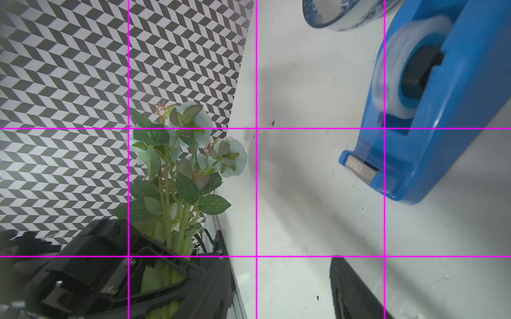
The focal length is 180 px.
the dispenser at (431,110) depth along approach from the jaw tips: 3.5 cm
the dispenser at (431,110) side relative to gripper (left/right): right
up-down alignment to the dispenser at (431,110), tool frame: 7.0 cm up
